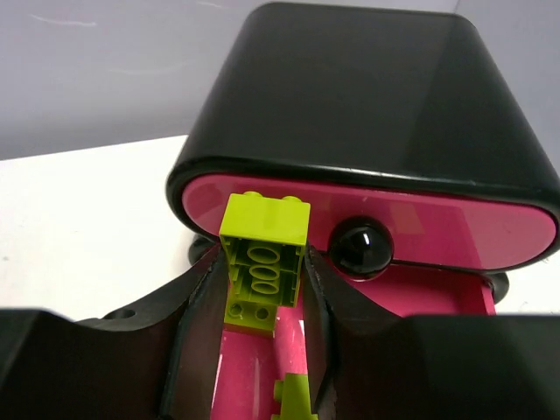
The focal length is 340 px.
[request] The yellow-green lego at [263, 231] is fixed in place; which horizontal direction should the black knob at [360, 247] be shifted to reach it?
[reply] Left.
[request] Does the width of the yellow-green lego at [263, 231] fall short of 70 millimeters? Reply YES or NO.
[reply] YES.
